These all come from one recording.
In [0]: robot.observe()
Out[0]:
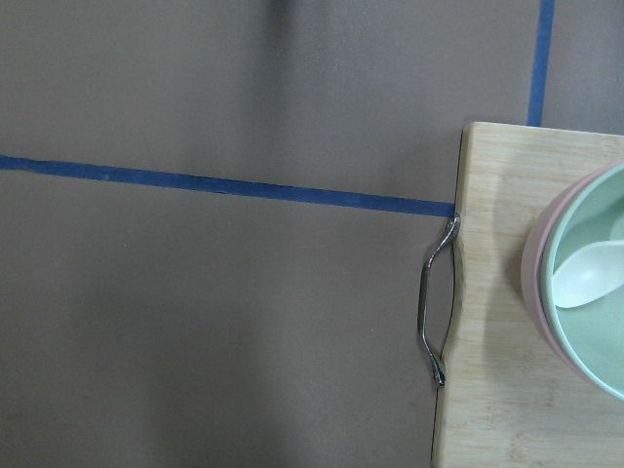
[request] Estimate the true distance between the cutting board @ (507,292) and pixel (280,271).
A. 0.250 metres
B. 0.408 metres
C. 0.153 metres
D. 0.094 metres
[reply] C
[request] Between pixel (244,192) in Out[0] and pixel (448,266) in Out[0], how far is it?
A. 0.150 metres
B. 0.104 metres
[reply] A
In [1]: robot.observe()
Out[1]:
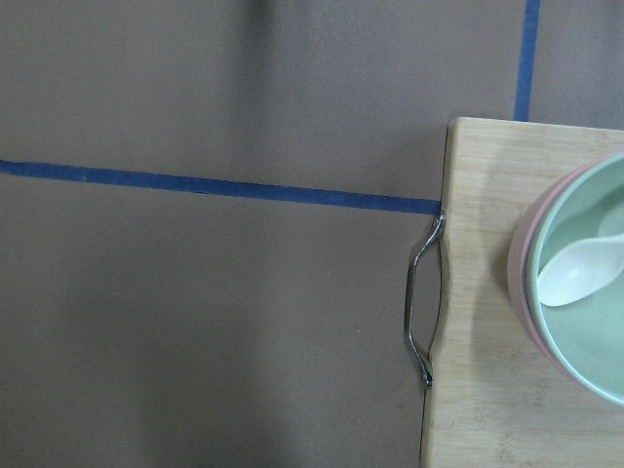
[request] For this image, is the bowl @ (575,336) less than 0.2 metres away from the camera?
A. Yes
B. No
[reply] B
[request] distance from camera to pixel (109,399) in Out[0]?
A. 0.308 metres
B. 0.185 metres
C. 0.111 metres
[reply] A
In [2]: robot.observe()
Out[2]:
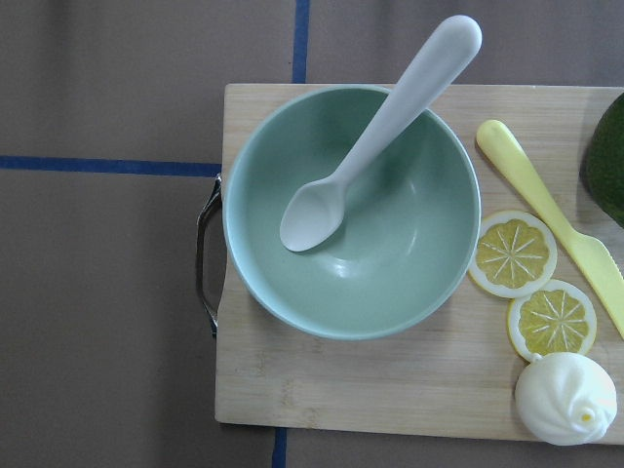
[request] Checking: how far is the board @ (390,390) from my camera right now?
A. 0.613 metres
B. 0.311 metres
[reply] B
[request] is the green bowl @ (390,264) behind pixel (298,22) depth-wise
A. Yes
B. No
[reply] B
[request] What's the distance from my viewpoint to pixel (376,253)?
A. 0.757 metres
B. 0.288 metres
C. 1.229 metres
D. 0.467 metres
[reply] B
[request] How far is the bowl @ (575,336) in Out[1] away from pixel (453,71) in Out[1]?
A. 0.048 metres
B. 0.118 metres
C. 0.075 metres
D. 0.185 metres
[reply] D
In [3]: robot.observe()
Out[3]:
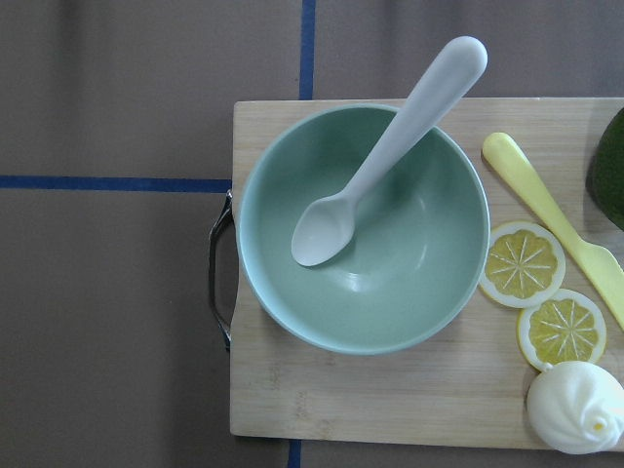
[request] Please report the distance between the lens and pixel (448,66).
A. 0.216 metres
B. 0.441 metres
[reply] A
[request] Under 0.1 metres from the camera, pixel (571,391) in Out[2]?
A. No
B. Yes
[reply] A
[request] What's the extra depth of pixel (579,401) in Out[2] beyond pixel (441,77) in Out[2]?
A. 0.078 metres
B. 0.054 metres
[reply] B
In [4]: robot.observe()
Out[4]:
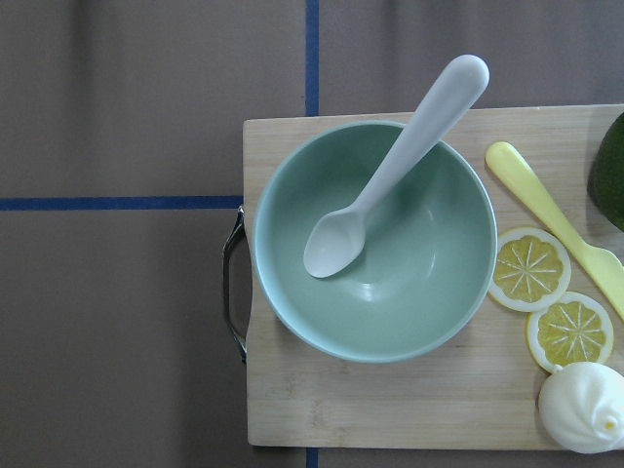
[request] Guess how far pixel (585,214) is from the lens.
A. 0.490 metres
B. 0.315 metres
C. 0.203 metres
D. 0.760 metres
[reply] B
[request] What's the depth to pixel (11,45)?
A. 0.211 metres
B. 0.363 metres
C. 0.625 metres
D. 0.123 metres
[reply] B
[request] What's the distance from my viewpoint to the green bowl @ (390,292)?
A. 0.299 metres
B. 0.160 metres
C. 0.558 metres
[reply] A
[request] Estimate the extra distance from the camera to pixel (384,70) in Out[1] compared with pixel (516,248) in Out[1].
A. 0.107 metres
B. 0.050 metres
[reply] B
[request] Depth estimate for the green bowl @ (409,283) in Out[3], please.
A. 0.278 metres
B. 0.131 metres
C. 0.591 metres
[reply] A
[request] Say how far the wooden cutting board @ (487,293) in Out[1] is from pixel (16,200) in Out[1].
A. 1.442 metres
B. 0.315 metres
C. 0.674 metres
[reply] B
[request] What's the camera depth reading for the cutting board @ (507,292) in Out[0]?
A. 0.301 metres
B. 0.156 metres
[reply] A
